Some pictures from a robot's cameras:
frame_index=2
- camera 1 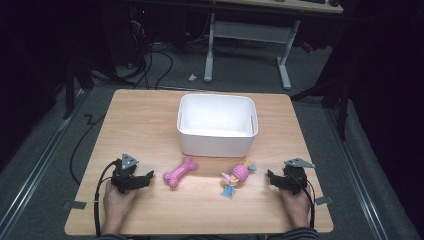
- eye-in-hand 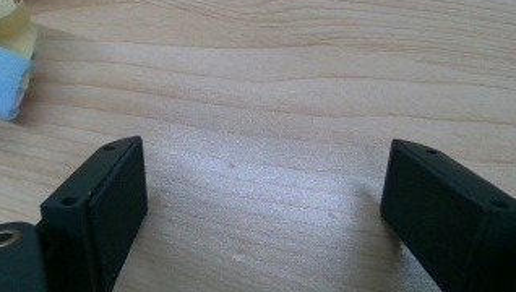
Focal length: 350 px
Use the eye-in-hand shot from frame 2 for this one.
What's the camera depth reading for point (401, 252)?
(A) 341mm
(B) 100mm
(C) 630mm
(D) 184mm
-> (B) 100mm
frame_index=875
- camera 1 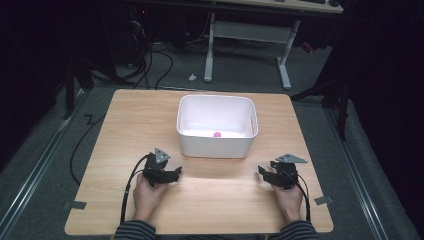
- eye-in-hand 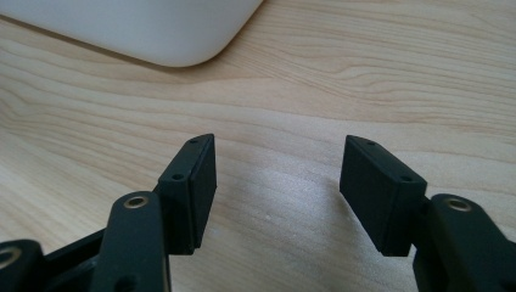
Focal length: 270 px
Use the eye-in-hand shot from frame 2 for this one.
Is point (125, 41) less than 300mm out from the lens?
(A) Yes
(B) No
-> (A) Yes
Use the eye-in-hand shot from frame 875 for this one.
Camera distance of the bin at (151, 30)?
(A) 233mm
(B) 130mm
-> (B) 130mm
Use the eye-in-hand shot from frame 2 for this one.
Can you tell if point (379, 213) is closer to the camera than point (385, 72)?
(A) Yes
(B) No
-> (A) Yes
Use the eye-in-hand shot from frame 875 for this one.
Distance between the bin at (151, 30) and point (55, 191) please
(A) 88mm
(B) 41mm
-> (A) 88mm
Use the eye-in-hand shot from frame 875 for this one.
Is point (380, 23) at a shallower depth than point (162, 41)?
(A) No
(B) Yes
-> (A) No
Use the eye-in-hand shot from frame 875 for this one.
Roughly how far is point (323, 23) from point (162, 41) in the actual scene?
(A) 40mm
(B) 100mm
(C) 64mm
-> (B) 100mm
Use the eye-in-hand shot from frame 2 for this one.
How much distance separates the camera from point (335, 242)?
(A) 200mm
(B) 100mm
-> (B) 100mm
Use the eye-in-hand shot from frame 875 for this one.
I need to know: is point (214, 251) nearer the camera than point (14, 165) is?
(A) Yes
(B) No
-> (A) Yes
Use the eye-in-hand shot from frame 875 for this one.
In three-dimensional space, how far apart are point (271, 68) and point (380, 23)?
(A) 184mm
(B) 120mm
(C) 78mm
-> (C) 78mm
